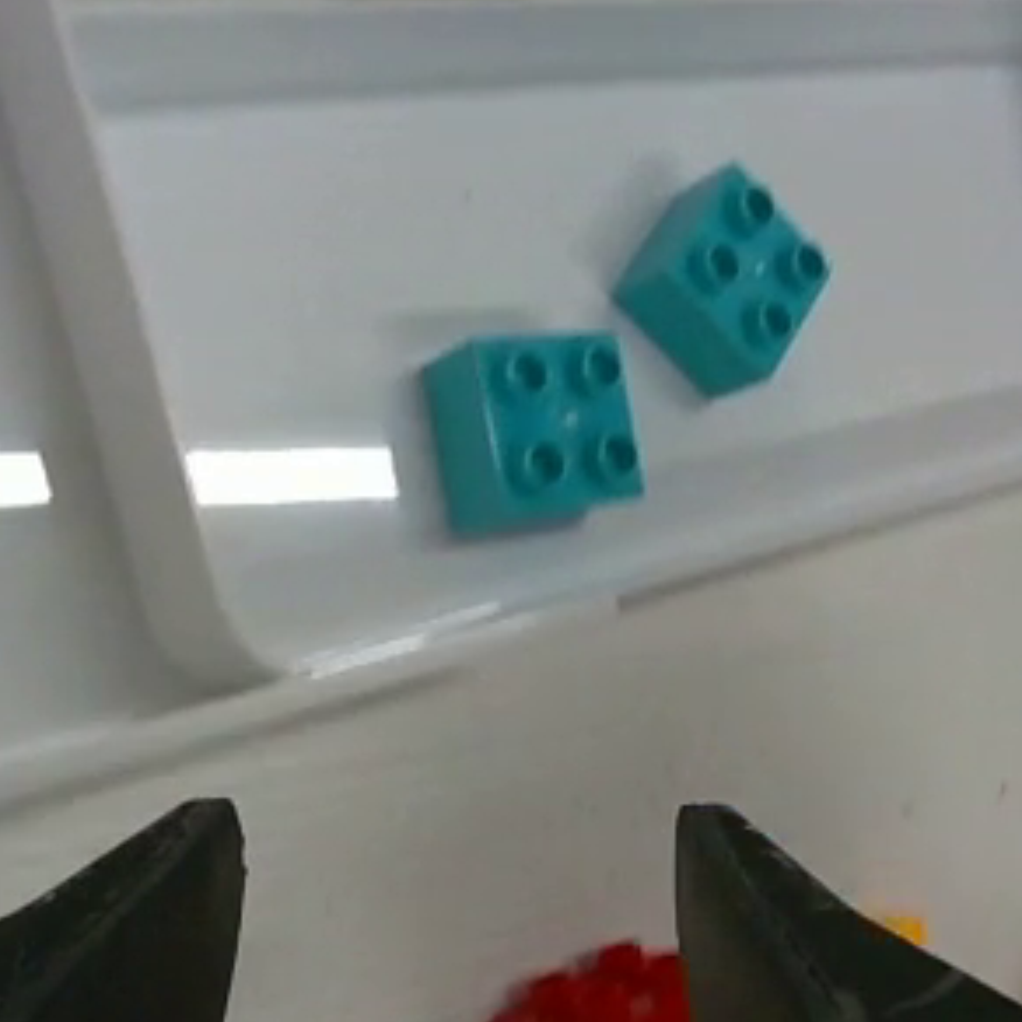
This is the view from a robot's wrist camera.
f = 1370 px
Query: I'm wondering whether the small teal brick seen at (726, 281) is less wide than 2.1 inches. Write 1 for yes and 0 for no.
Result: 1
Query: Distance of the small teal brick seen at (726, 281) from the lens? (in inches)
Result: 10.4
